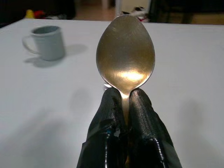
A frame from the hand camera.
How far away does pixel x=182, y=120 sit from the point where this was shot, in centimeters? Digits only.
22.9
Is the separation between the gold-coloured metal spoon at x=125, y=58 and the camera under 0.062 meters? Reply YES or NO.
NO
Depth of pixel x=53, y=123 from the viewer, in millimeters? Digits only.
232
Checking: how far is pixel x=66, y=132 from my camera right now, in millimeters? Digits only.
219
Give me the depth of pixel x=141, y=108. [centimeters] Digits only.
7.3
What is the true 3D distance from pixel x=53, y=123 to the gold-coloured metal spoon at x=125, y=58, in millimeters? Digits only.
181
